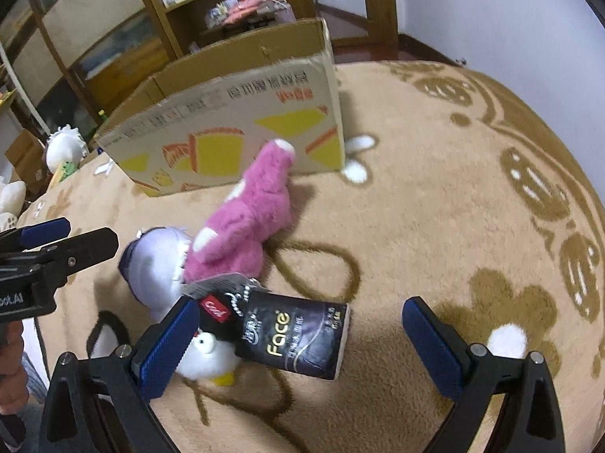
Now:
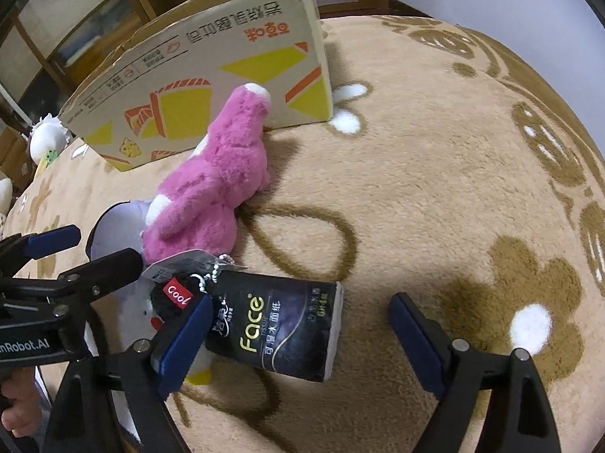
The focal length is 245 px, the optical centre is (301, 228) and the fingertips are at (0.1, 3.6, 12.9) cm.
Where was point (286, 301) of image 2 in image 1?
[307, 316]
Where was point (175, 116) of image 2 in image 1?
[210, 157]
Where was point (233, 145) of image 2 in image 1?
[265, 191]
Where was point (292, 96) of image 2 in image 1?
[312, 149]
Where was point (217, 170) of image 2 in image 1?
[253, 211]
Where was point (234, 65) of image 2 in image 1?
[266, 120]
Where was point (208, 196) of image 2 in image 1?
[245, 232]
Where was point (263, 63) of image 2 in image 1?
[290, 121]
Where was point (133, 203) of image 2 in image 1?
[169, 228]
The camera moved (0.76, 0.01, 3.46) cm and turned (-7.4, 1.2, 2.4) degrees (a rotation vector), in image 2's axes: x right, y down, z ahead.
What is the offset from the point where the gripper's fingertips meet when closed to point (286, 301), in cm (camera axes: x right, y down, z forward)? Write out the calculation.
In image 1: (307, 316)
Lens distortion: too large to triangulate
Estimated depth ≈ 10.4 cm
Right of the camera = (x − centre x) × depth ÷ focal length = (286 − 301) × 10.4 ÷ 245 = -0.6 cm
Down from the camera = (y − centre y) × depth ÷ focal length = (301 − 228) × 10.4 ÷ 245 = 3.1 cm
From the fingertips = (right, down, depth) − fingertips = (-0.6, 3.1, 10.4) − (0.1, 3.6, 12.9) = (-0.7, -0.5, -2.5) cm
Would closing now pinch that exact spot? maybe
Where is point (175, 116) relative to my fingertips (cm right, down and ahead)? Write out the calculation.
In image 1: (210, 157)
Lens distortion: too large to triangulate
Estimated depth ≈ 15.8 cm
Right of the camera ≈ -9.8 cm
Down from the camera ≈ -8.8 cm
From the fingertips = (right, down, depth) − fingertips = (-9.8, -8.8, 15.8) − (0.1, 3.6, 12.9) = (-9.9, -12.4, 2.9) cm
Would closing now pinch that exact spot? no
